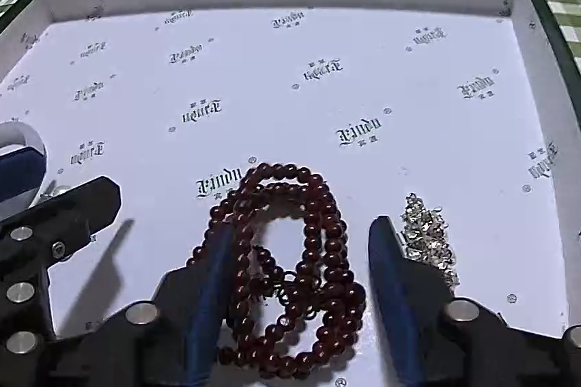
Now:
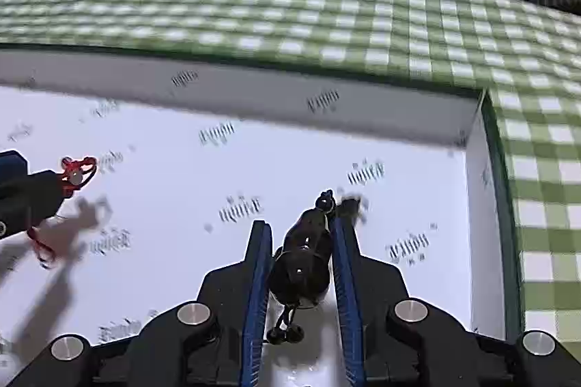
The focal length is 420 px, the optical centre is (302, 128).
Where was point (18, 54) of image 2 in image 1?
out of view
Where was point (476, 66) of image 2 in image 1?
out of view
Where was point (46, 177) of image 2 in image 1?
moved
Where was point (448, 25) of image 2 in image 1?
out of view
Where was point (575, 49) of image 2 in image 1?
out of view
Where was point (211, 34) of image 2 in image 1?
out of view
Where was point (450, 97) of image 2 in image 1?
out of view
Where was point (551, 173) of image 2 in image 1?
out of view
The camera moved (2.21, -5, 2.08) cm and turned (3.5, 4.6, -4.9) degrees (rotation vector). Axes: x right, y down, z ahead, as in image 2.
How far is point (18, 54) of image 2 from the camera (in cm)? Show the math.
Match in image 1: out of view, so can't triangulate
Estimated depth ≈ 22.6 cm
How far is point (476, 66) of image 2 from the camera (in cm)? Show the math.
Match in image 1: out of view, so can't triangulate
Estimated depth ≈ 27.0 cm
